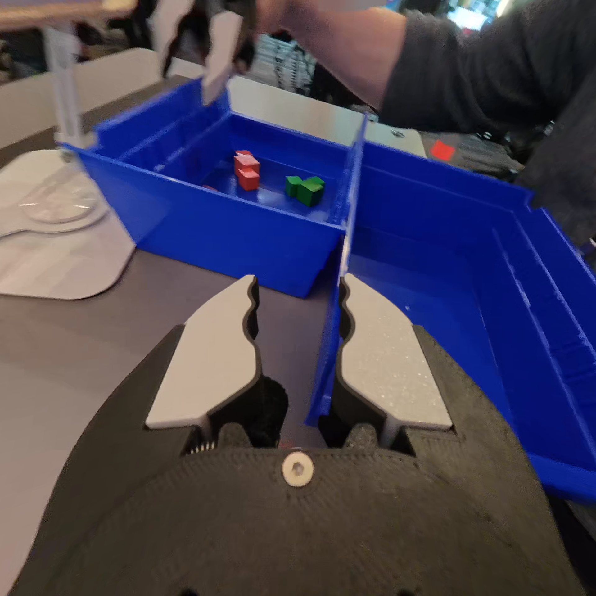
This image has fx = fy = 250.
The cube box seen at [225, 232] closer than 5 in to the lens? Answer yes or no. No
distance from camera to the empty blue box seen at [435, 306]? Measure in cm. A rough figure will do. 29 cm
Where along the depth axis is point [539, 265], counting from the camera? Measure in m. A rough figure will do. 0.25 m
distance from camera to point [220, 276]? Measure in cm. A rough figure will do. 26 cm
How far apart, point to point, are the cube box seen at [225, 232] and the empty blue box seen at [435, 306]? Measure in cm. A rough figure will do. 25 cm
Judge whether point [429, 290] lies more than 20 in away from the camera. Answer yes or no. No
